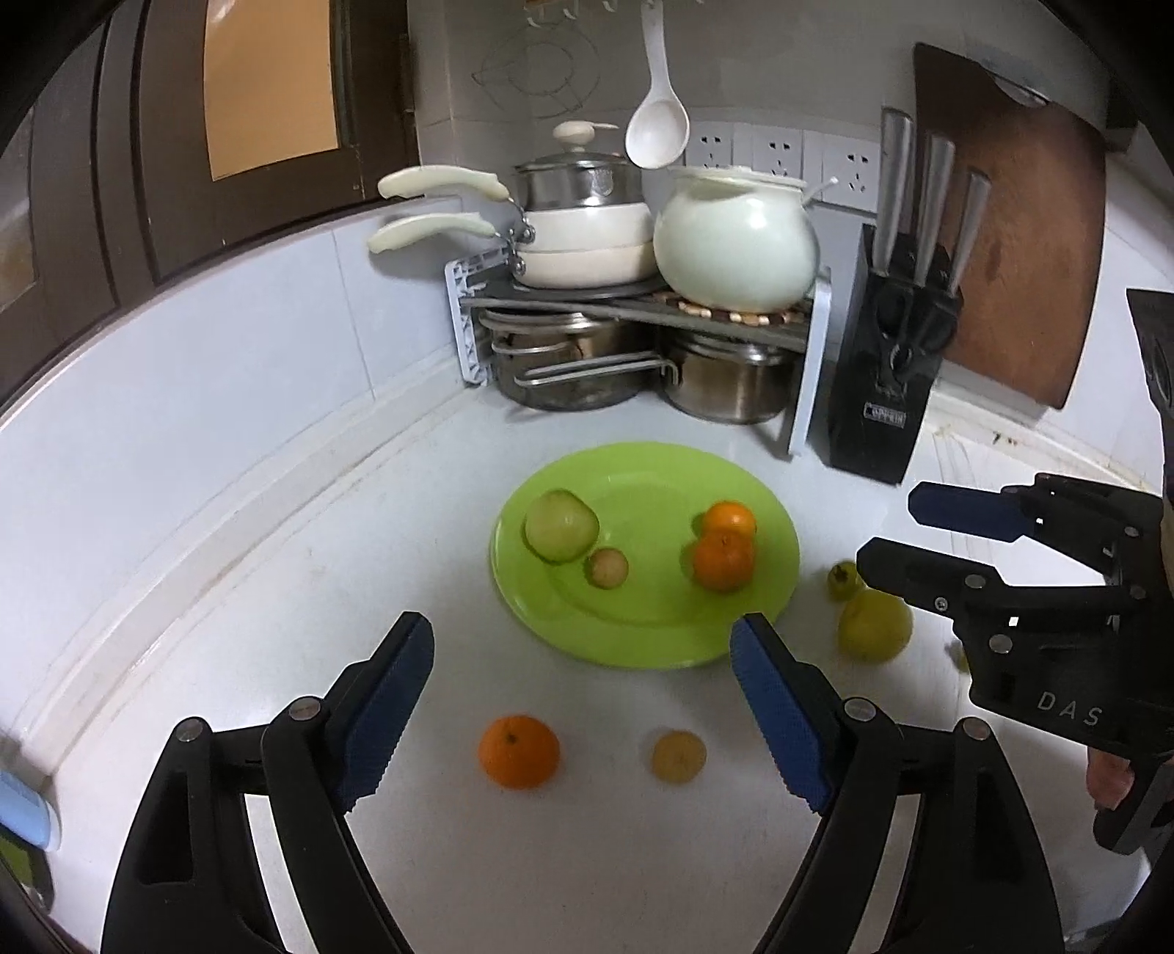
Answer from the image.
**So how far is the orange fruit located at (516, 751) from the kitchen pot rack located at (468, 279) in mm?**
~476 mm

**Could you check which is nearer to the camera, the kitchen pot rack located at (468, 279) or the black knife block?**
the black knife block

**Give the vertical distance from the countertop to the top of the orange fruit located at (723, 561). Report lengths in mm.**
~40 mm

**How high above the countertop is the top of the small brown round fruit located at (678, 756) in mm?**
~23 mm

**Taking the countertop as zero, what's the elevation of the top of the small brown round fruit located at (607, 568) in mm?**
~28 mm

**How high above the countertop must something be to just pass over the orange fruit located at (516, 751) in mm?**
~35 mm

